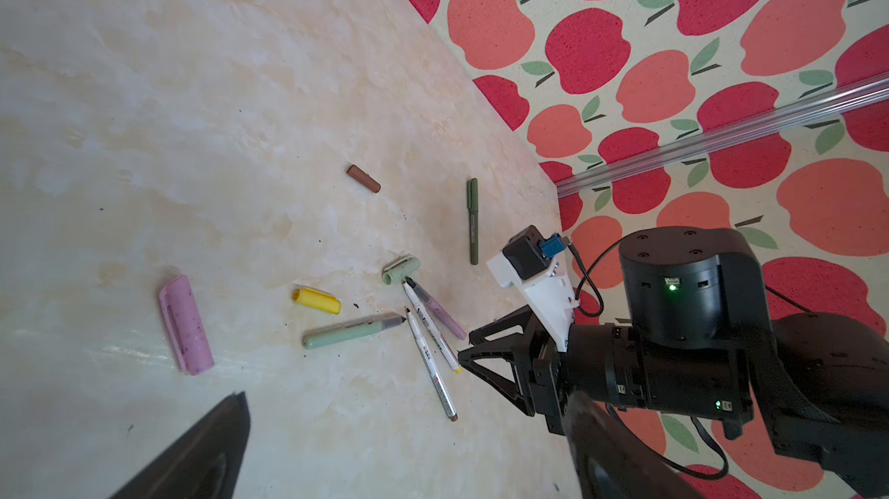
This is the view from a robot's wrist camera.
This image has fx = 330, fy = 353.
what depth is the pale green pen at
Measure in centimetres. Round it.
28
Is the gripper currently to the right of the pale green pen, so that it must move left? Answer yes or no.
Yes
